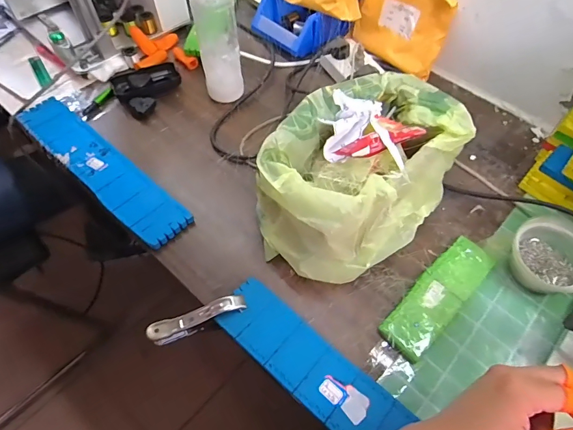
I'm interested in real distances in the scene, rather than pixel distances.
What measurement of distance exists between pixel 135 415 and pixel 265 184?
2.978 feet

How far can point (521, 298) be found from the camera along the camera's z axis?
47.3 centimetres

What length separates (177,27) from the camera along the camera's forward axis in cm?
77.3

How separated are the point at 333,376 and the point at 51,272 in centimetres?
78.1

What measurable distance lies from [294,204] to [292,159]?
0.071m

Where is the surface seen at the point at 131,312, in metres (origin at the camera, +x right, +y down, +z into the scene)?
(-0.465, 0.296, 1.210)

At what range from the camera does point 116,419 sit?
1.035 m

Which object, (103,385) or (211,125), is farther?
(103,385)

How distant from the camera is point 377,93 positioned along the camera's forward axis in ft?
1.751

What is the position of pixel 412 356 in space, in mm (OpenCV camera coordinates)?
(144, 161, 435)

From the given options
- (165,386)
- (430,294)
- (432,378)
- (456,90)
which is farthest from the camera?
(165,386)

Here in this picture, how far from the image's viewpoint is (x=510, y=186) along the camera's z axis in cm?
57.5

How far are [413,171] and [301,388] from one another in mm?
284

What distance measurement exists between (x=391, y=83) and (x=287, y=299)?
12.84 inches

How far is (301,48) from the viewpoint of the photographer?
0.714 metres

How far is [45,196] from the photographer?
1.066 metres

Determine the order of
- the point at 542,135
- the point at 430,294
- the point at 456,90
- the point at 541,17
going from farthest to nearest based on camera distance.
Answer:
1. the point at 456,90
2. the point at 542,135
3. the point at 541,17
4. the point at 430,294

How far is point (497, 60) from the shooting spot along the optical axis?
2.056 ft

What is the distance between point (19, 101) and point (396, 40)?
0.656 meters

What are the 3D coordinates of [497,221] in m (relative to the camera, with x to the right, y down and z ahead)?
(0.307, 0.010, 0.551)

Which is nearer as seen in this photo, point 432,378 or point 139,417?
point 432,378

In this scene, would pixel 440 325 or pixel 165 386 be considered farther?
pixel 165 386

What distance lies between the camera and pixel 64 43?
69.9cm
